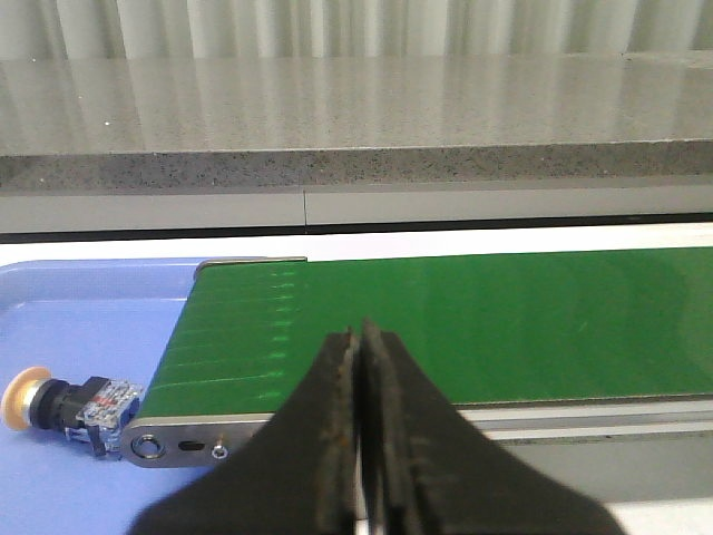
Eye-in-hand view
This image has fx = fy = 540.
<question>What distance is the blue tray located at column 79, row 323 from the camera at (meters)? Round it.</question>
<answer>0.44 meters.</answer>
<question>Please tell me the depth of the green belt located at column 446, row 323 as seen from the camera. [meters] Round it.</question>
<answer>0.33 meters.</answer>
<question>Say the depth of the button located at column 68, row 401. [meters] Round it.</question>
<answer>0.32 meters.</answer>
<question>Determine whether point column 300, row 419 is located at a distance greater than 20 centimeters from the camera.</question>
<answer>No.</answer>
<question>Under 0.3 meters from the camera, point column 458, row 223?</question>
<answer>No.</answer>
